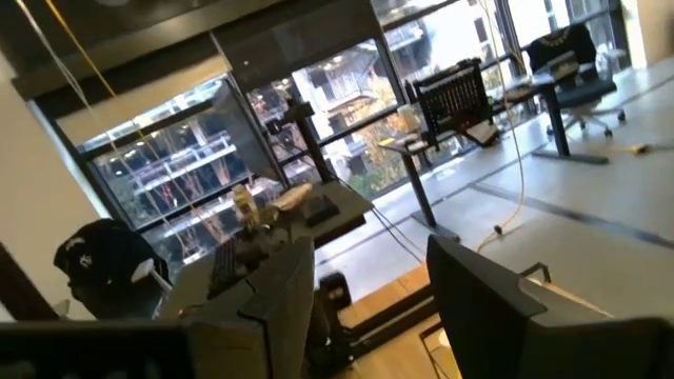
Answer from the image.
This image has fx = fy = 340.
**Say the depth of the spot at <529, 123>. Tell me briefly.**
The camera is separated from the spot at <529, 123> by 13.3 feet.

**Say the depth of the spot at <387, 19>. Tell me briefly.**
The camera is separated from the spot at <387, 19> by 12.2 feet.

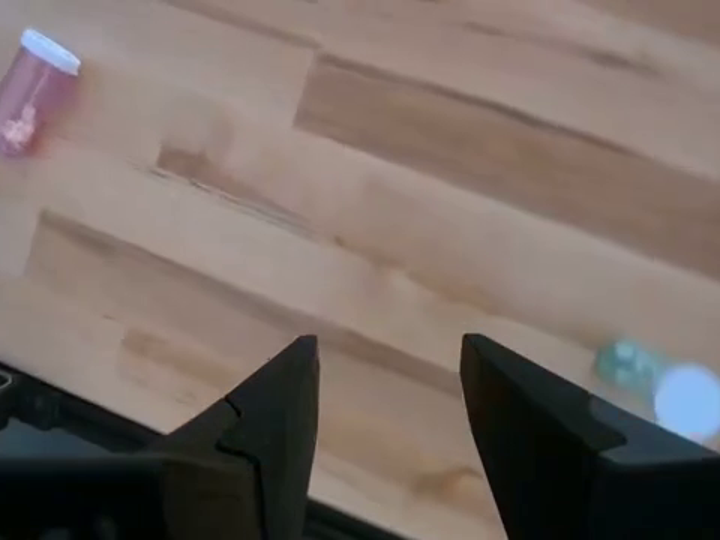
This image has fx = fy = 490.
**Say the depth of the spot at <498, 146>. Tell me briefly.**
The camera is separated from the spot at <498, 146> by 0.8 feet.

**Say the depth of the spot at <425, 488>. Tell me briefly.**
The camera is separated from the spot at <425, 488> by 0.8 feet.

